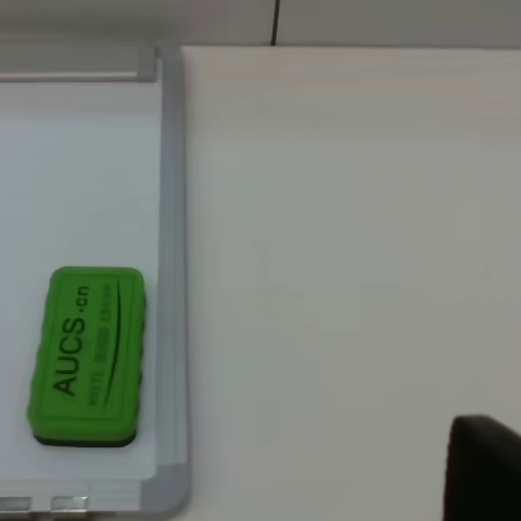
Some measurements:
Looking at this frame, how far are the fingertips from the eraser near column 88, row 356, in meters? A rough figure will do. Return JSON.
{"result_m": 0.32}
